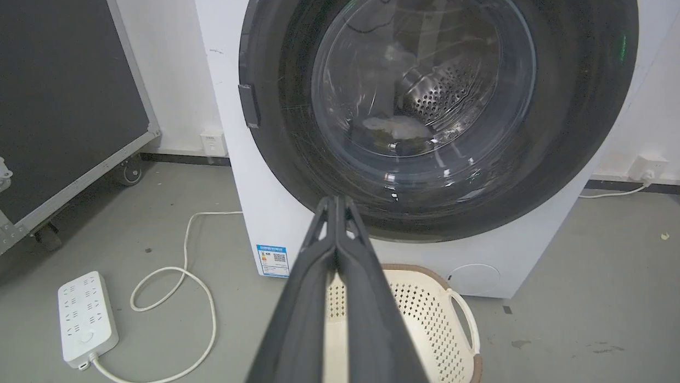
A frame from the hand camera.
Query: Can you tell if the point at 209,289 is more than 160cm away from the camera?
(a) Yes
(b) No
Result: b
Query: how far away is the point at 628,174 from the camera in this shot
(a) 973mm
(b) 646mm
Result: a
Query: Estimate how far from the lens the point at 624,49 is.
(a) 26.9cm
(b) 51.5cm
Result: a
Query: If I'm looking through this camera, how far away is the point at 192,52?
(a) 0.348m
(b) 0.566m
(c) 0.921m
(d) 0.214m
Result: c
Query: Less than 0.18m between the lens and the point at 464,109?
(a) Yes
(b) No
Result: b
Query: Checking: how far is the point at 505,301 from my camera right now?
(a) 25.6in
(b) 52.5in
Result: a
